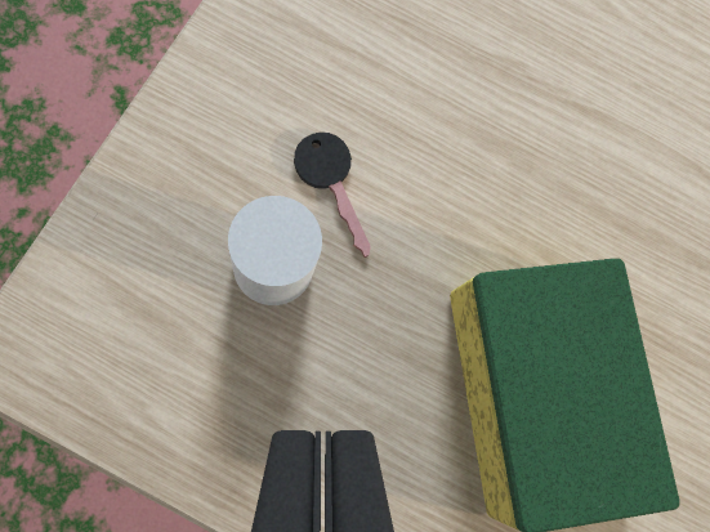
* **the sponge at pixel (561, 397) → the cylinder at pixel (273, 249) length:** 11.5 cm
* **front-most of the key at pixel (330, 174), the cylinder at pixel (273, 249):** the cylinder
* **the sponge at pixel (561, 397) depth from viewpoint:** 22.9 cm
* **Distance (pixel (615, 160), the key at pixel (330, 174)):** 13.2 cm
